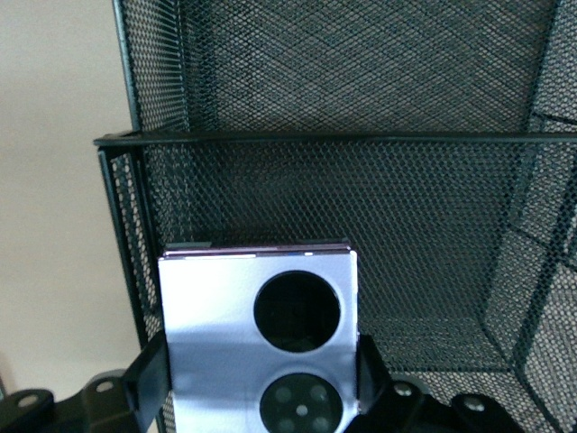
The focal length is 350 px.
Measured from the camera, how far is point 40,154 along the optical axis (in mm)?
279

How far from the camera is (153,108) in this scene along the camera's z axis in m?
0.167

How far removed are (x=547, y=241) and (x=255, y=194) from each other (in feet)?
0.702

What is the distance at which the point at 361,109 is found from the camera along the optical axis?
0.858ft

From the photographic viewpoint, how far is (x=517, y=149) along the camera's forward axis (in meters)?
0.269

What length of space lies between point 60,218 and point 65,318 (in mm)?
107

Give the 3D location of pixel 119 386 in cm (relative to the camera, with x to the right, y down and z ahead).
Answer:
(-5.5, 5.4, 11.1)

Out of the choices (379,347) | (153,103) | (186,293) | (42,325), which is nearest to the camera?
(186,293)

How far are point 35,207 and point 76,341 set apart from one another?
0.142 meters

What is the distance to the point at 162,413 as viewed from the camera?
0.549ft

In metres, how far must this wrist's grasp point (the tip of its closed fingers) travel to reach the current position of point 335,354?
0.042

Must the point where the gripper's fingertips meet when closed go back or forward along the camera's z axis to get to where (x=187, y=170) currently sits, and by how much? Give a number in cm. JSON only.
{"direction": "forward", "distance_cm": 7.6}

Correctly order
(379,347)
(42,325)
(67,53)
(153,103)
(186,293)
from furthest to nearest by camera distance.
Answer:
(42,325), (379,347), (67,53), (153,103), (186,293)

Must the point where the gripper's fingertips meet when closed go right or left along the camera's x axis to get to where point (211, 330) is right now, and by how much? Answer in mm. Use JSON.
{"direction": "left", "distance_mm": 20}

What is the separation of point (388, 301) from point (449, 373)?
74 mm

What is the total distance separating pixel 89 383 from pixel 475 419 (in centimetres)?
11.6

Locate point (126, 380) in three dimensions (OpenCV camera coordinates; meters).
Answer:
(-0.055, 0.054, 0.115)

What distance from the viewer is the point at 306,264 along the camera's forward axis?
0.126 m

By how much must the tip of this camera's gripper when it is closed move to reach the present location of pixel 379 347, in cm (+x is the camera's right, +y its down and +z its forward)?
(9.1, 5.7, 15.0)

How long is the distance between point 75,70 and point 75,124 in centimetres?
3.9

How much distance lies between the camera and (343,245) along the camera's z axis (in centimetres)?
13.0

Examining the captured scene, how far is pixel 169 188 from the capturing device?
178 millimetres

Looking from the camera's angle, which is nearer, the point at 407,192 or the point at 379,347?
the point at 407,192

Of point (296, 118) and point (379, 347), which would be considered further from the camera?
point (379, 347)

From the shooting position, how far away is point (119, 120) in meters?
0.269

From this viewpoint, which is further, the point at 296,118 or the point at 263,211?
the point at 263,211

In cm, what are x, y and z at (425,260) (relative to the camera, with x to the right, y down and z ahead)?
(11.8, 3.7, 30.4)
